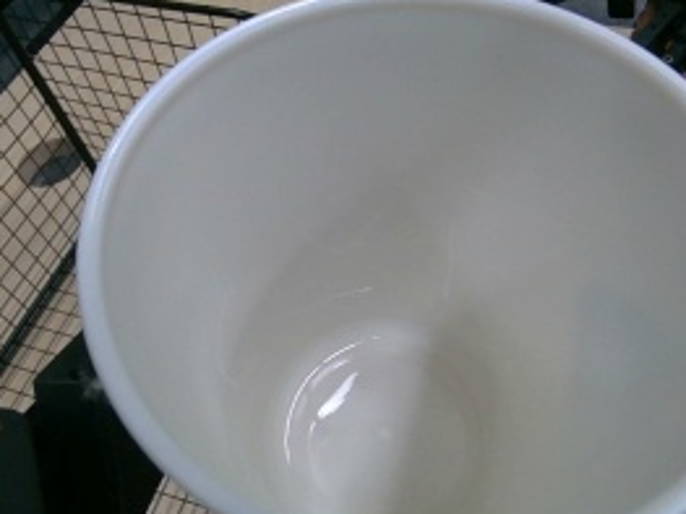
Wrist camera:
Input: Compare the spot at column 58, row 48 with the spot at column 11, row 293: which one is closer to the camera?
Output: spot at column 11, row 293
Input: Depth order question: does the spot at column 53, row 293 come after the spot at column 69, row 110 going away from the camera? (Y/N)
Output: N
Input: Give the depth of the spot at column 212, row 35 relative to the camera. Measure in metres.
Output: 0.496
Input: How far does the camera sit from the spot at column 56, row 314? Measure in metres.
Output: 0.346
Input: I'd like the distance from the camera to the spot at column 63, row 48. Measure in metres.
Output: 0.503
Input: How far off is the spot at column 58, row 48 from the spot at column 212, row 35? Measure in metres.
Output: 0.140
